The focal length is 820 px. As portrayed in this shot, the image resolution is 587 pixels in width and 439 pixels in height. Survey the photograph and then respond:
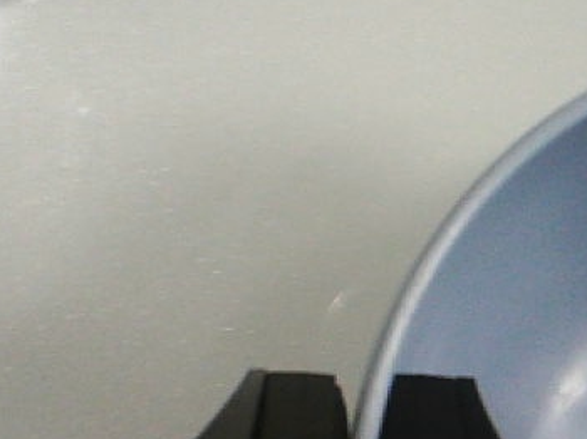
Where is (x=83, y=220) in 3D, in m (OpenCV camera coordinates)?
(-0.066, 0.000, 0.268)

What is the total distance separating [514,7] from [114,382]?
181 mm

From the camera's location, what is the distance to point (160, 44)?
27.7cm

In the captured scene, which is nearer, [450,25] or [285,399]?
[285,399]

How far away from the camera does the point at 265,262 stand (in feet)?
0.874

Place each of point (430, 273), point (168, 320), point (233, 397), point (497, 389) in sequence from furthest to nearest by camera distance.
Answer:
1. point (168, 320)
2. point (497, 389)
3. point (430, 273)
4. point (233, 397)

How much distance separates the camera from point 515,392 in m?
0.156

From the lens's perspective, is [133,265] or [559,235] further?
[133,265]

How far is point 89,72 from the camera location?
27.5cm

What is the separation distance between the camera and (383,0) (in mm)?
280

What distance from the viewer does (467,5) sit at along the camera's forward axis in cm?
28.0

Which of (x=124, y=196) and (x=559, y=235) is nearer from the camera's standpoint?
(x=559, y=235)

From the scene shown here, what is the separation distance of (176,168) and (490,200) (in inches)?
6.03

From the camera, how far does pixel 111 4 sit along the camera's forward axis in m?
0.279

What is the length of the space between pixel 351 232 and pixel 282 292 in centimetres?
3.0

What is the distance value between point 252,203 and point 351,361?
0.060 metres

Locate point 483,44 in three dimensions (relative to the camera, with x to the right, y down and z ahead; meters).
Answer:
(0.065, -0.059, 0.278)

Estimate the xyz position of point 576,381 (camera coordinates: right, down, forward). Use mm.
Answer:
(56, 32, 160)

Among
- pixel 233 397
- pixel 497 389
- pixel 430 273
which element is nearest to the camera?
pixel 233 397

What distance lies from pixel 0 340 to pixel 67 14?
0.107m

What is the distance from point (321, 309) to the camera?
0.866ft

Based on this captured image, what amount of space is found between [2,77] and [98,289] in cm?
7.5

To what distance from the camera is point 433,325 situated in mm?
142
